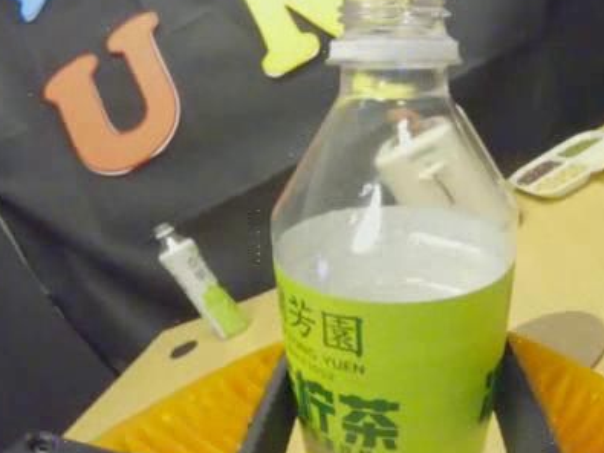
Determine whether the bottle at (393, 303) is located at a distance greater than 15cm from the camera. No
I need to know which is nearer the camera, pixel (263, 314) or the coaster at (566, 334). The coaster at (566, 334)
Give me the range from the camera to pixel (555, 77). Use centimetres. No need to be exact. 72cm
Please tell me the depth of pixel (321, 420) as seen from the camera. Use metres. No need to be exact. 0.13m
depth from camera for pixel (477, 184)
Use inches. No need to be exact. 4in
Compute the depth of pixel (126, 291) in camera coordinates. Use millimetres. 1022mm
